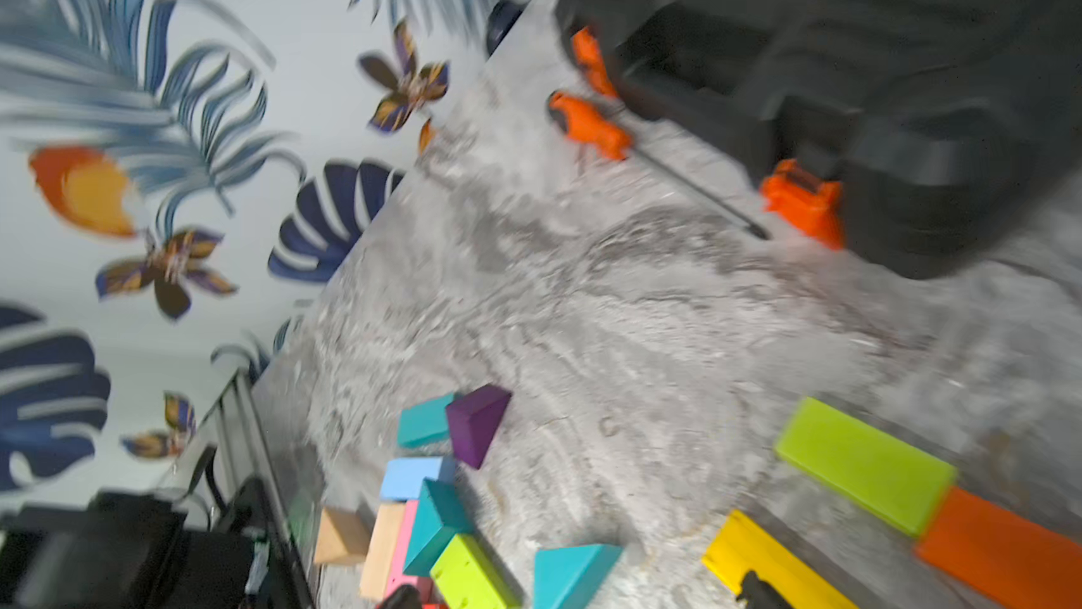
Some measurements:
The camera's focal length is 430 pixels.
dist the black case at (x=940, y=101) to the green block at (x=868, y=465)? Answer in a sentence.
Measured in 3D, the distance from the black case at (x=940, y=101) to the green block at (x=868, y=465) is 5 inches.
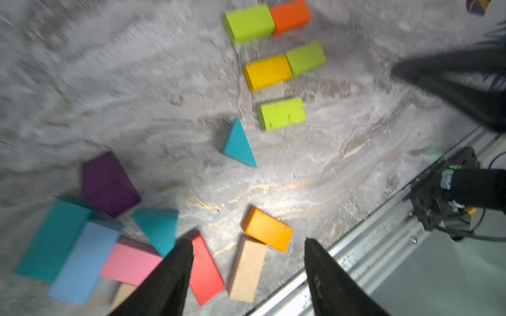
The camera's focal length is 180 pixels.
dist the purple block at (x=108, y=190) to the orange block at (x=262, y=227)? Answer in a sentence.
Measured in 3D, the distance from the purple block at (x=108, y=190) to the orange block at (x=262, y=227) is 6 inches.
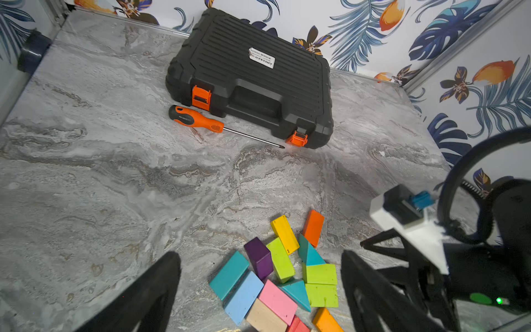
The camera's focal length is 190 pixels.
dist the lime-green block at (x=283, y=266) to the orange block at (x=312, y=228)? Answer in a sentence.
Measured in 3D, the distance from the lime-green block at (x=283, y=266) to the orange block at (x=312, y=228) is 3 inches.
